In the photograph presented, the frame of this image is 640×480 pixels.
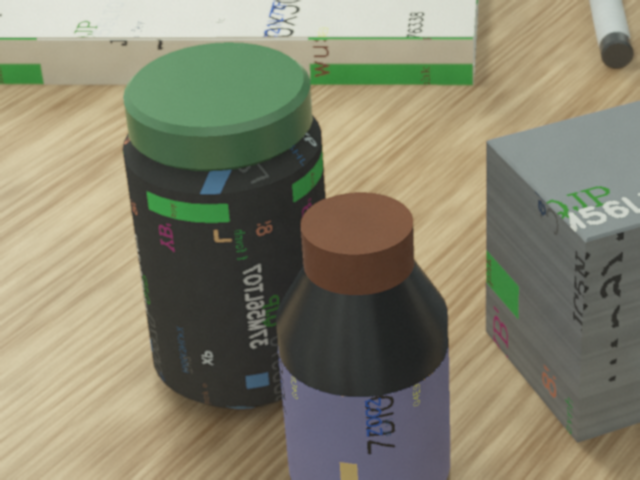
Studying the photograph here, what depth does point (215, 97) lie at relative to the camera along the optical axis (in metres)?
0.480

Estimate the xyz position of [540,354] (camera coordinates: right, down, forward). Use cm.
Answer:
(6.9, 3.6, 51.3)

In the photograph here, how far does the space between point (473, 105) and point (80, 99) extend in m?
0.170

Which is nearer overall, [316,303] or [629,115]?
[316,303]

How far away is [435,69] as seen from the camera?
0.694 meters

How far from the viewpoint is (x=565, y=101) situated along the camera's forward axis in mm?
681

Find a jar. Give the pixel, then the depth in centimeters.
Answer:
(220, 211), 47.7 centimeters

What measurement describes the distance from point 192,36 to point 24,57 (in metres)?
0.076

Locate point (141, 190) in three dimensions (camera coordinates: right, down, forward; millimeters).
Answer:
(-53, -15, 487)

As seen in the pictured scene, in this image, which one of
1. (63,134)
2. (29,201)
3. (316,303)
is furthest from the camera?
(63,134)

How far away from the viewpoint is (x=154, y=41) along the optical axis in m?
0.701

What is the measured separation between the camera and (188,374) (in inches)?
20.36

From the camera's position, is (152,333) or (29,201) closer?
(152,333)

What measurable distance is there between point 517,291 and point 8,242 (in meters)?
0.206

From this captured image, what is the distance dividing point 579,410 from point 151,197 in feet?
0.475

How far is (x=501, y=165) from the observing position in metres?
0.504

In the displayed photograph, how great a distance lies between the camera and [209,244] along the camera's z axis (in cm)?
48.4

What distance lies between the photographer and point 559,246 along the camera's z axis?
47.9 cm
